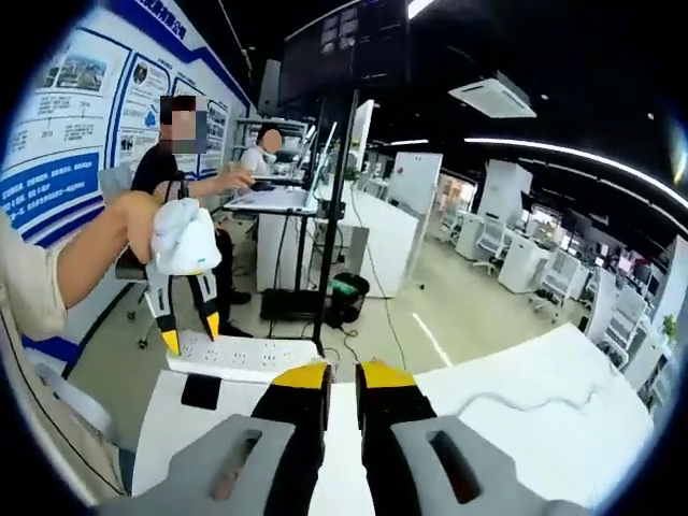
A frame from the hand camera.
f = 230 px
Q1. Is pixel (457, 239) farther from the camera than pixel (388, 387)?
A1. yes

Q2. I'm trying to figure out if the power strip located at (258, 355) or the monitor stand located at (340, 194) is closer to the camera. Which?
A2. the power strip

Q3. Camera-to-pixel (248, 411) range?
A3. 210 mm

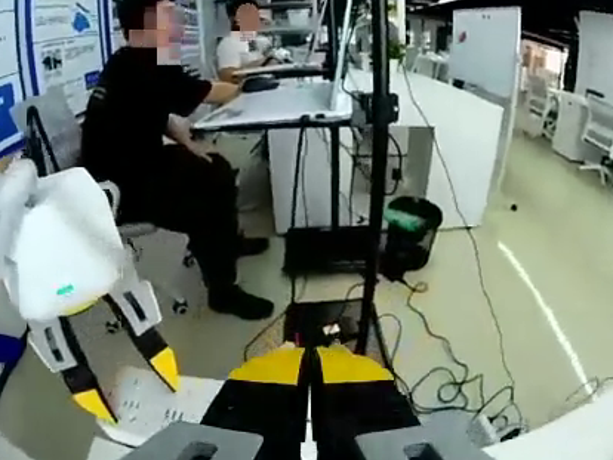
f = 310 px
Q4. Is the monitor pole located at (379, 129) farther from the camera than pixel (492, 269)?
A4. no

Q5. I'm trying to figure out if pixel (461, 56) or the power strip located at (154, 411) is closer to the camera. Which?
A5. the power strip located at (154, 411)

Q6. Camera-to-pixel (511, 175) range?
A6. 2268 mm

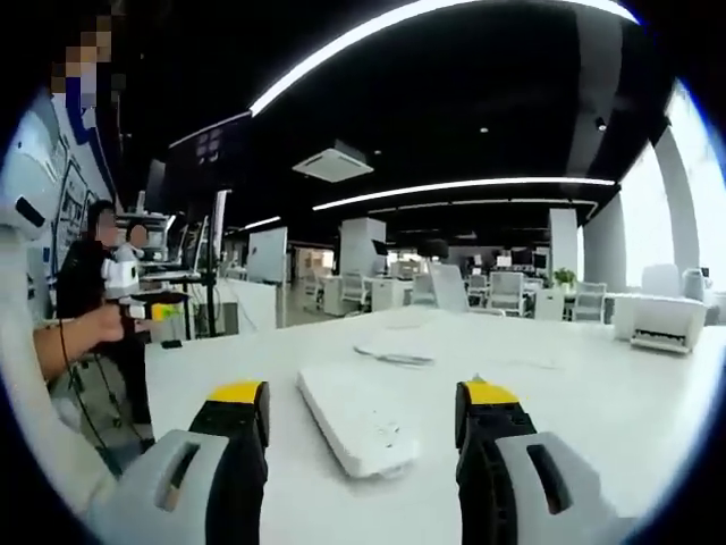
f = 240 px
Q7. Is pixel (365, 214) farther from the camera than pixel (503, 436)?
A7. yes

Q8. I'm trying to figure out if pixel (509, 390) or pixel (296, 467) is closer to the camera. Which?
A8. pixel (296, 467)

Q9. Camera-to-pixel (293, 410) range?
A9. 266 mm

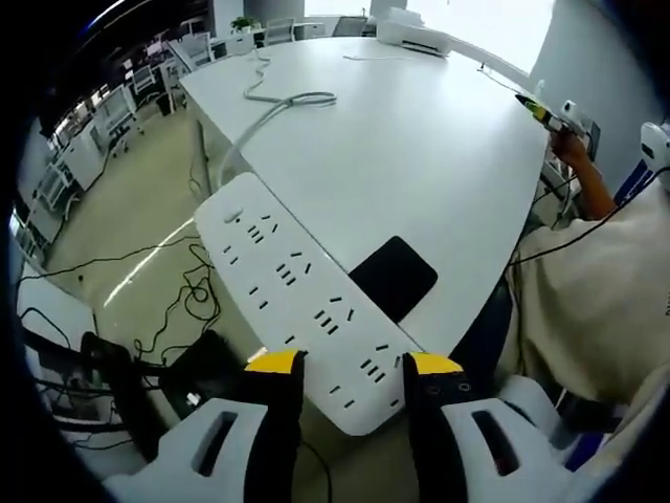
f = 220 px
Q10. Is the white power strip located at (304, 299) farther from the camera than the white table located at (419, 147)?
A10. no

Q11. I'm trying to figure out if pixel (281, 140) or pixel (229, 288) is closer to the camera. Which?
A11. pixel (229, 288)

Q12. Camera-to-pixel (422, 333) range?
A12. 144 mm

